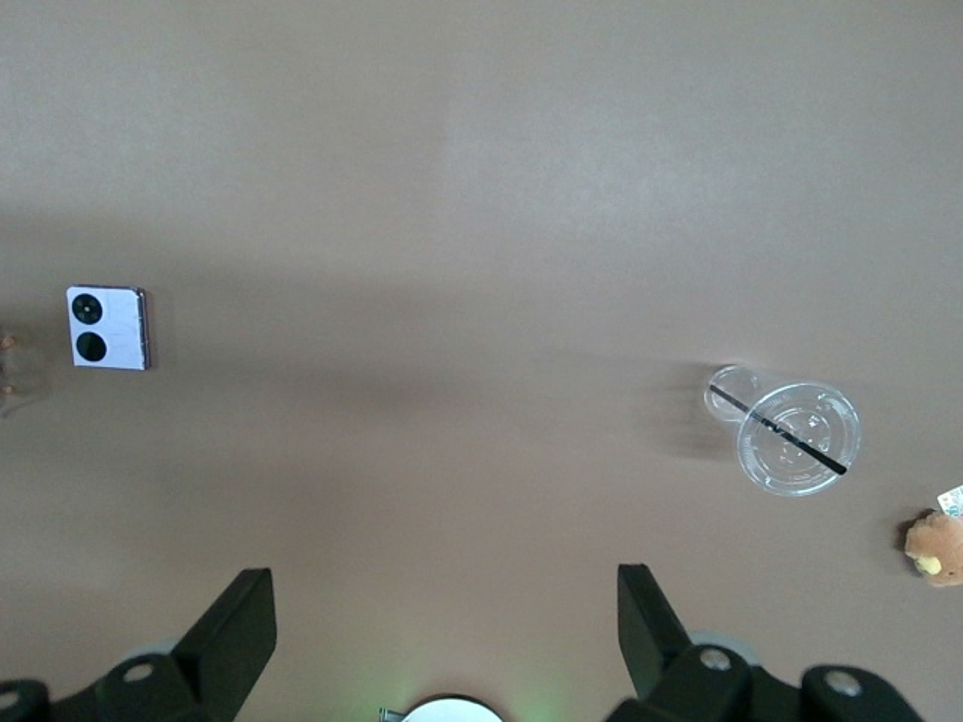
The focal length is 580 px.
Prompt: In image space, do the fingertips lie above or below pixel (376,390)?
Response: below

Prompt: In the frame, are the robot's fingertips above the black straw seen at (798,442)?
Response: no

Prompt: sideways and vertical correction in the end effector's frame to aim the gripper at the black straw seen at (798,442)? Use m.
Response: right 0.276; down 0.044

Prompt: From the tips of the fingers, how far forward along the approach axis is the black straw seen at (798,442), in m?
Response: 0.316

